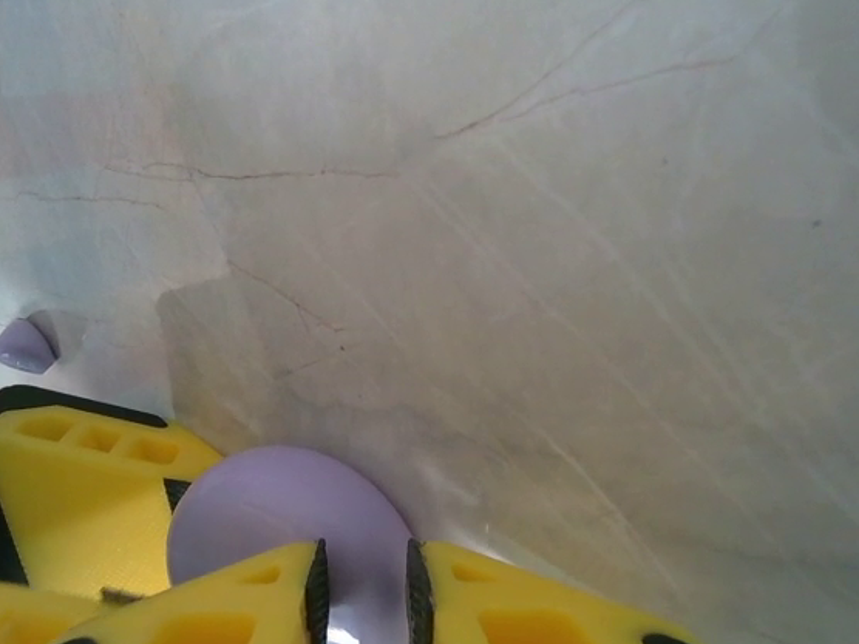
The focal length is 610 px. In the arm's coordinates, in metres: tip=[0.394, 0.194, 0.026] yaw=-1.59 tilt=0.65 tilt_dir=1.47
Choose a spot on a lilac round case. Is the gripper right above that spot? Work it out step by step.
Lilac round case: at (266, 498)
Going straight down, the gripper lands at: (385, 555)
Gap right in the picture ≈ -0.021 m
Gap up in the picture ≈ 0.006 m
Picture right, in the arm's axes = (cos(yaw), sin(yaw)) = (cos(-1.59), sin(-1.59)) = (-0.019, -1.000)
Picture up, in the arm's axes = (-sin(yaw), cos(yaw)) = (1.000, -0.019)
Move = gap right × picture right + gap up × picture up = -0.021 × (-0.019, -1.000) + 0.006 × (1.000, -0.019) = (0.006, 0.021) m
New position = tip + move = (0.394, 0.194) + (0.006, 0.021) = (0.400, 0.215) m
Distance to move = √(0.006² + 0.021²) = 0.022 m
Lined up (within 0.02 m)? 0.022 ≥ 0.02, so no
